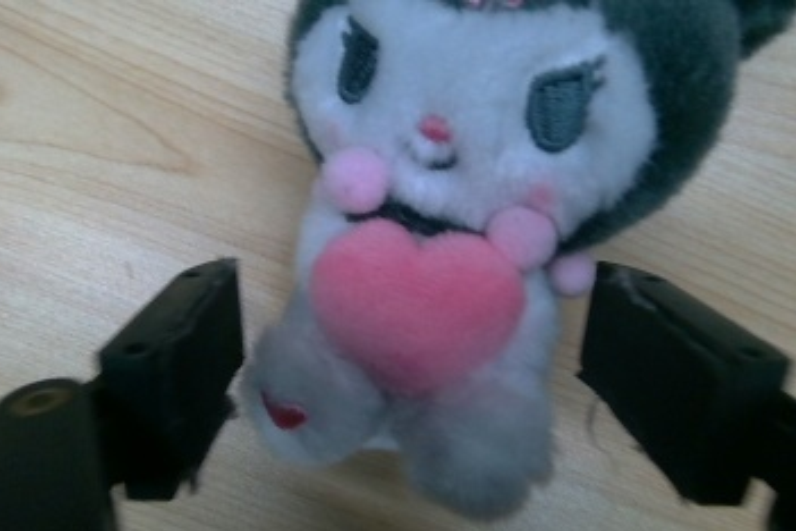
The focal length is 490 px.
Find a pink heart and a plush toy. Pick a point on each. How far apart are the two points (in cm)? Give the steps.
Pink heart: pixel (416, 300), depth ≈ 6.7 cm
Plush toy: pixel (511, 119), depth ≈ 7.0 cm
Difference across the image ≈ 2.9 cm
Depth difference = 7.0 - 6.7 = 0.3 cm
Distance = sqrt(difference across the image^2 + depth difference^2) = sqrt(2.9^2 + 0.3^2) = 2.9 cm
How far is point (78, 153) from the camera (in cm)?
11.8
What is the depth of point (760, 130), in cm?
11.6
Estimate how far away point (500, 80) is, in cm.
6.9
